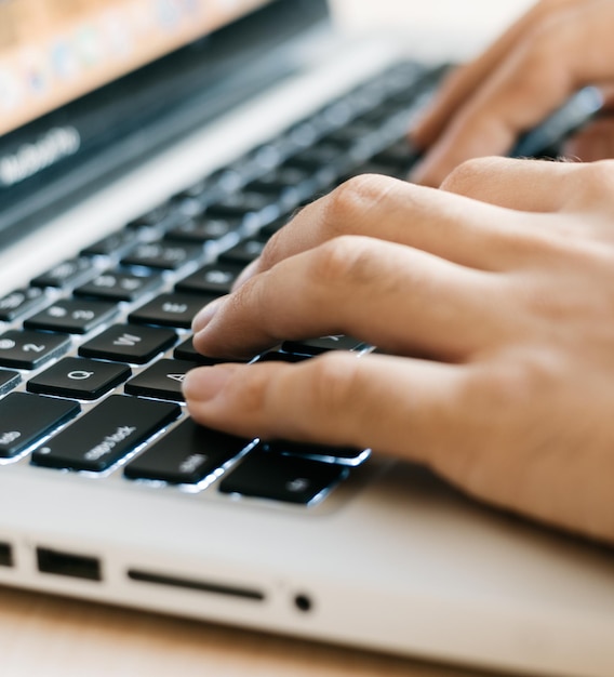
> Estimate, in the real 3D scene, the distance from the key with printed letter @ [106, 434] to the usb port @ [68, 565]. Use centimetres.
3.3 centimetres
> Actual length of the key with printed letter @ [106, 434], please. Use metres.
0.031 metres
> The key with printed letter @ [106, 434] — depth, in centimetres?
33.2 centimetres
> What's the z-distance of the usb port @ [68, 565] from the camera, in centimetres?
31.0 centimetres
